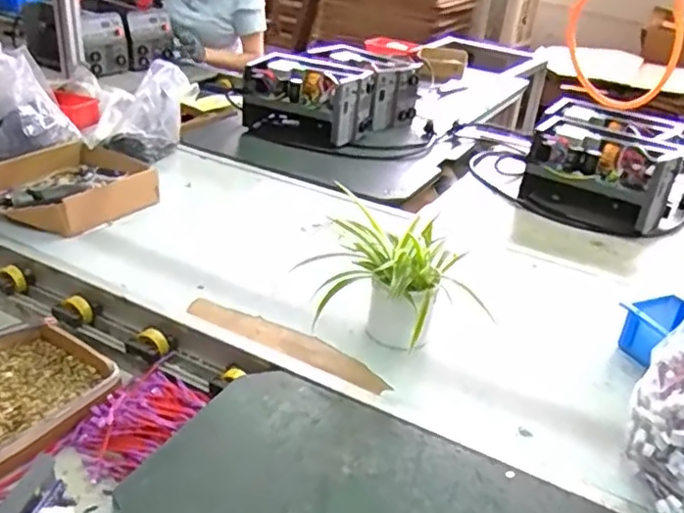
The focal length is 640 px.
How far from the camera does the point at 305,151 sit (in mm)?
1528

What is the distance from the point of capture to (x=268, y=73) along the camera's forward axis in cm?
153.9

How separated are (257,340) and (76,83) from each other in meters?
0.901

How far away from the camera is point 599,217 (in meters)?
1.331

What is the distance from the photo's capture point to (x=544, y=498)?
0.676m

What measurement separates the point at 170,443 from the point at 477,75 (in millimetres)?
1990

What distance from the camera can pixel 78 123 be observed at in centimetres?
141.1

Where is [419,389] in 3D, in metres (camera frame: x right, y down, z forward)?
(0.098, 0.168, 0.804)

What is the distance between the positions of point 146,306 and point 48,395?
183mm

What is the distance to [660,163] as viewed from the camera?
121.6 centimetres

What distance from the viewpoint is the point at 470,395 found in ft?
2.593

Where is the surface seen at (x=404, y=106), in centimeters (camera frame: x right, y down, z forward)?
(16.7, -40.3, 170.6)

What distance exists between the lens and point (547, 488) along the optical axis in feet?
2.254

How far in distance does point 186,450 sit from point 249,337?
0.732 feet

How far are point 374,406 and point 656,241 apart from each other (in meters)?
0.794

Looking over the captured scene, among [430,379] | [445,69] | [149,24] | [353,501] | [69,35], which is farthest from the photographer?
[445,69]

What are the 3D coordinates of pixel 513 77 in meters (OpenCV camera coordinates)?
(0.691, -0.723, 2.571)

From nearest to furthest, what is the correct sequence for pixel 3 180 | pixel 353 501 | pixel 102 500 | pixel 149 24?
pixel 353 501
pixel 102 500
pixel 3 180
pixel 149 24

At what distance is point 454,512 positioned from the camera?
0.653 metres

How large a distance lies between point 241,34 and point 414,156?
3.512 ft

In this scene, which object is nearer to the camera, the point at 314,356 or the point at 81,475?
the point at 81,475

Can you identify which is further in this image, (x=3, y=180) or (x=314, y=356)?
(x=3, y=180)

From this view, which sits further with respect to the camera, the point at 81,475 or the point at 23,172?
the point at 23,172
